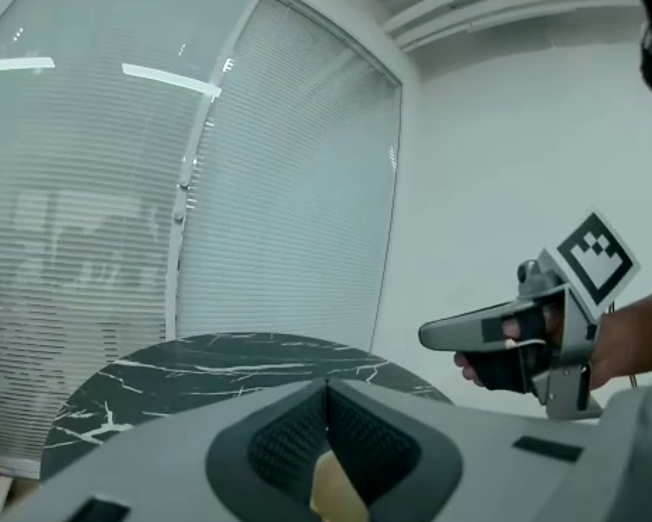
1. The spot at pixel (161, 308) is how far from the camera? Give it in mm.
approx. 569 millimeters
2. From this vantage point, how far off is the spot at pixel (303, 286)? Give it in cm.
approx. 91.9 centimeters
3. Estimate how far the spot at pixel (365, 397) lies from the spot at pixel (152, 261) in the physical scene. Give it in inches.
approx. 28.8 inches
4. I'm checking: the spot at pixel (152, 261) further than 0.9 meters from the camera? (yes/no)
no
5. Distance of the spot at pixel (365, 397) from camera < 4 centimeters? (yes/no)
no
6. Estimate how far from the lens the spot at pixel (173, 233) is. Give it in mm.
approx. 576 millimeters
